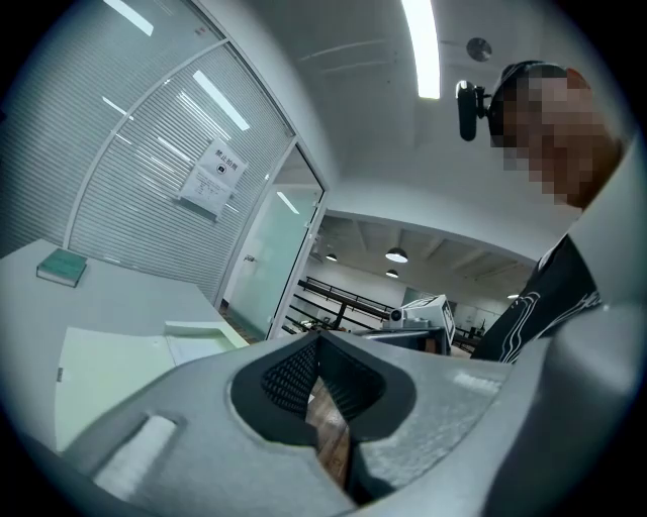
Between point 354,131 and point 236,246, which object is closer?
point 236,246

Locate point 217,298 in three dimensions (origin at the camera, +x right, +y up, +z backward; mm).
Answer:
(-858, -353, -1132)

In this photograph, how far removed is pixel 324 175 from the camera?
6.554 feet

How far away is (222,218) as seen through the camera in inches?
40.81

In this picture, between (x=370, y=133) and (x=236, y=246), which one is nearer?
(x=236, y=246)

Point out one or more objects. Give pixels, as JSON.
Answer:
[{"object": "folder", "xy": [107, 365]}]

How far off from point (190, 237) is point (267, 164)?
0.901 m

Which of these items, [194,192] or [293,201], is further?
[293,201]

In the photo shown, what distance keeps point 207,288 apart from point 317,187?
1.940m

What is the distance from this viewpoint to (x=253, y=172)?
1.136m

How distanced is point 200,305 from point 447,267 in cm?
725.0

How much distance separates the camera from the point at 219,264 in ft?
3.621

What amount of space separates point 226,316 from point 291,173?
242.9 centimetres

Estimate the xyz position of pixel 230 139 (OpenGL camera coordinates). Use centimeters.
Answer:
(-65.1, 86.5, -86.9)

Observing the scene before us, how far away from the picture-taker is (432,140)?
1.744 metres

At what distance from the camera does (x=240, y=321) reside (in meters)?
2.155

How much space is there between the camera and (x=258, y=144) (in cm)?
107.5

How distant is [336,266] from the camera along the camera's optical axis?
22.400ft
